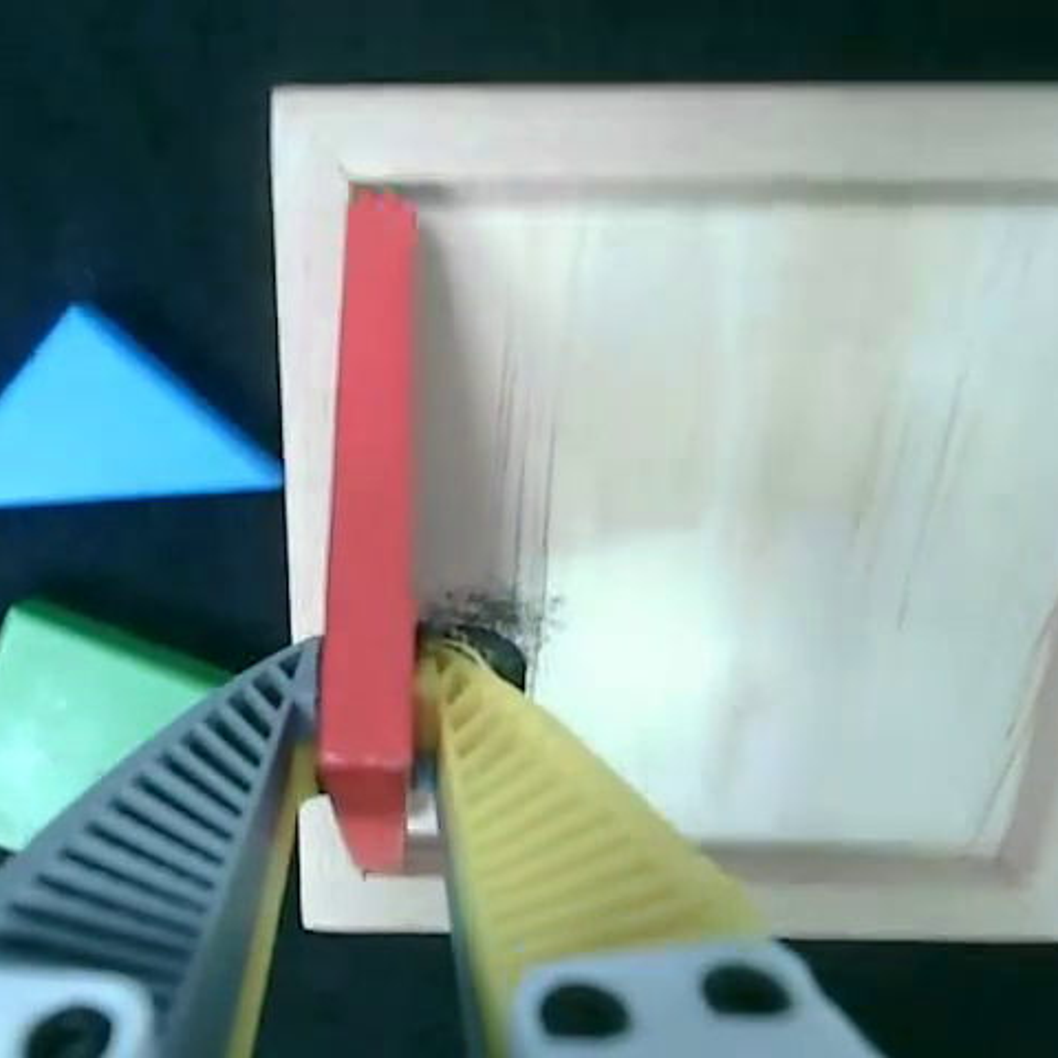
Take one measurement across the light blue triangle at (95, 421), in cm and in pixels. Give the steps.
Physical size ≈ 2.4 cm
Edge pixels: (88, 310), (101, 502)
Size in pixels = √((101 - 88)² + (502 - 310)²) = 192 px
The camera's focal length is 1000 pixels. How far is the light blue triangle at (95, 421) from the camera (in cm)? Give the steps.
Depth = focal length · physical size / size in pixels = 1000 · 2.4 / 192 = 12.5 cm
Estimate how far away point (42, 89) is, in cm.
11.8
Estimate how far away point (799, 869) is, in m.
0.148
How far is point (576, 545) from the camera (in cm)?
13.5
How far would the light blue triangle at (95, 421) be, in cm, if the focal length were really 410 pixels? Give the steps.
Depth = focal length · physical size / size in pixels = 410 · 2.4 / 192 = 5.1 cm
